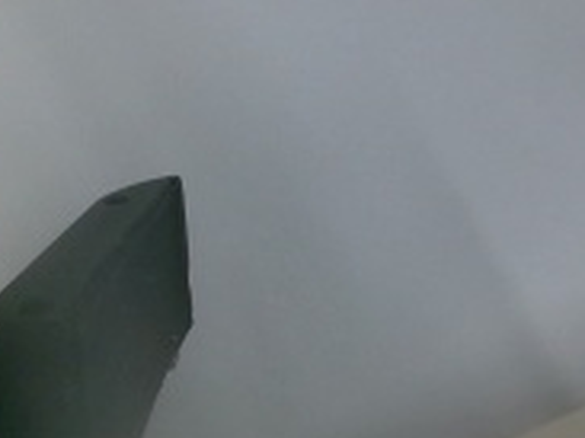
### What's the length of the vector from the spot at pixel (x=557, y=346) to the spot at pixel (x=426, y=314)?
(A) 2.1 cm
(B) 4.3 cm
B

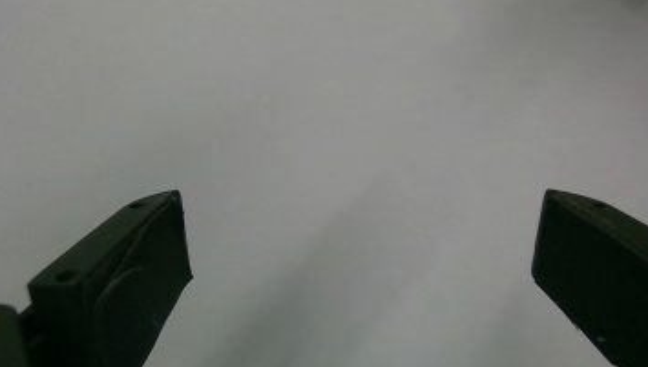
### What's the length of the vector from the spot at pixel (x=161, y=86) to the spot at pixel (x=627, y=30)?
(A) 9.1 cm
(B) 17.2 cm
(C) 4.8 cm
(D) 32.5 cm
D

